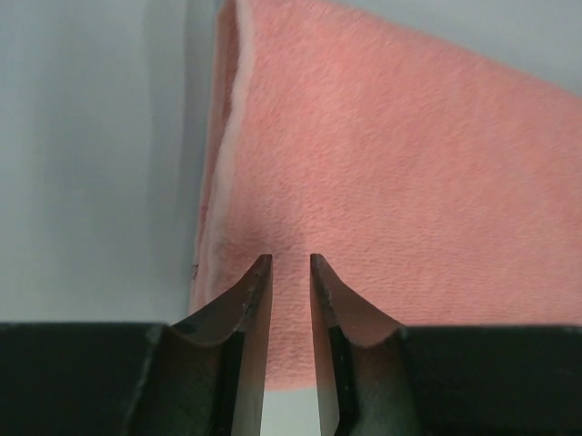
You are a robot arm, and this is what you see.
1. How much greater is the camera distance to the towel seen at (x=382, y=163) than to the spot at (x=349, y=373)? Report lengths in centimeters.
Approximately 11.7 centimeters.
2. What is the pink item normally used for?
It looks like a towel or cloth, normally used for drying or wiping things.
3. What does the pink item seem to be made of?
Soft, fuzzy fabric.
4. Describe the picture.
A folded pink cloth lies on a pale surface, with the gripper's two dark fingers in front of it.
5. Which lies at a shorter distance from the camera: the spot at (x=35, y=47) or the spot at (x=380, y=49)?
The spot at (x=35, y=47).
